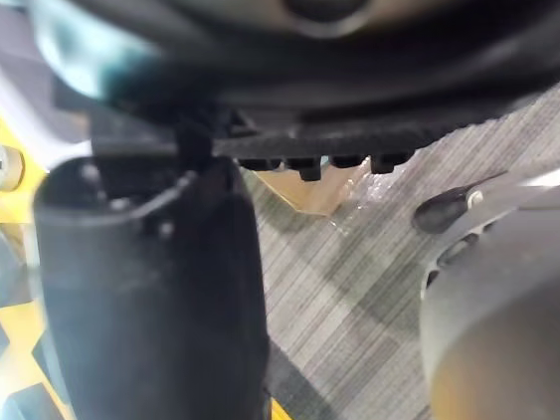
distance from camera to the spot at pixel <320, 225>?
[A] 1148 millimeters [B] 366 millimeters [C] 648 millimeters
C
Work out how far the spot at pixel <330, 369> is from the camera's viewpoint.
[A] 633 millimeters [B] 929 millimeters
A
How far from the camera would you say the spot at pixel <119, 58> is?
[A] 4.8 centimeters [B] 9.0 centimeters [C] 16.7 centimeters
A
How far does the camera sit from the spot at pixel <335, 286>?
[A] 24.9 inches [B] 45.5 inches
A
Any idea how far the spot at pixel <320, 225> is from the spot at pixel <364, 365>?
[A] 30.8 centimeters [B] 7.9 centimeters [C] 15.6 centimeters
A
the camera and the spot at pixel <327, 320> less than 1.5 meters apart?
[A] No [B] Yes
B
